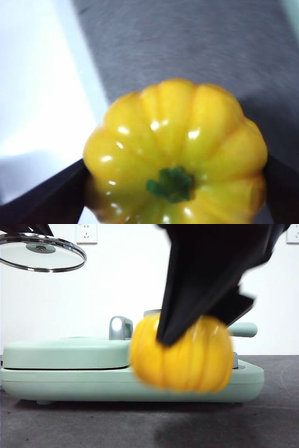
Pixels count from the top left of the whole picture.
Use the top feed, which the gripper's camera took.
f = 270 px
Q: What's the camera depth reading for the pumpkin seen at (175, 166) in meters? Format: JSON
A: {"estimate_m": 0.104}
